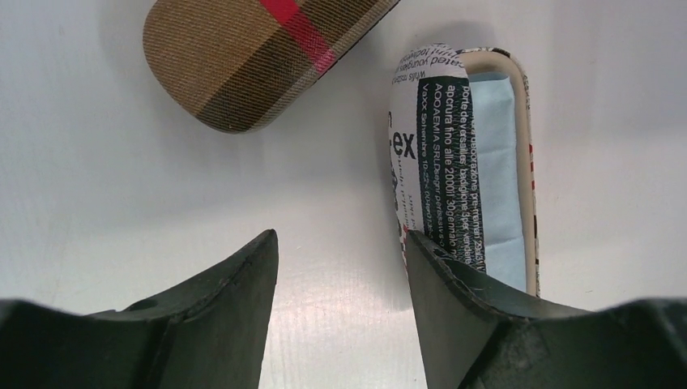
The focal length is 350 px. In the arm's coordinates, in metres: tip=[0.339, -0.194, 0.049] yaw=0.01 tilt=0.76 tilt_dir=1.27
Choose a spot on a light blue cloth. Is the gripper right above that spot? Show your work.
Light blue cloth: pixel (509, 259)
Going straight down, the gripper lands at: (321, 218)
Error right in the picture ≈ 0.093 m
Error up in the picture ≈ -0.021 m
Picture right, in the arm's axes = (cos(yaw), sin(yaw)) = (cos(0.01), sin(0.01)) = (1.000, 0.010)
Picture up, in the arm's axes = (-sin(yaw), cos(yaw)) = (-0.010, 1.000)
Move = error right × picture right + error up × picture up = 0.093 × (1.000, 0.010) + (-0.021) × (-0.010, 1.000) = (0.093, -0.020) m
Target = tip + move = (0.339, -0.194) + (0.093, -0.020) = (0.432, -0.214) m
Distance to move = √(0.093² + (-0.020)²) = 0.095 m
Lined up (within 0.02 m)? 0.095 ≥ 0.02, so no
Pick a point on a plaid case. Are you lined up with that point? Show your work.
Plaid case: pixel (239, 53)
Going straight down, the gripper lands at: (321, 218)
Error right in the picture ≈ -0.037 m
Error up in the picture ≈ 0.073 m
Picture right, in the arm's axes = (cos(yaw), sin(yaw)) = (cos(0.01), sin(0.01)) = (1.000, 0.010)
Picture up, in the arm's axes = (-sin(yaw), cos(yaw)) = (-0.010, 1.000)
Move = error right × picture right + error up × picture up = -0.037 × (1.000, 0.010) + 0.073 × (-0.010, 1.000) = (-0.038, 0.073) m
Target = tip + move = (0.339, -0.194) + (-0.038, 0.073) = (0.301, -0.121) m
Distance to move = √((-0.038)² + 0.073²) = 0.082 m
Lined up (within 0.02 m)? 0.082 ≥ 0.02, so no
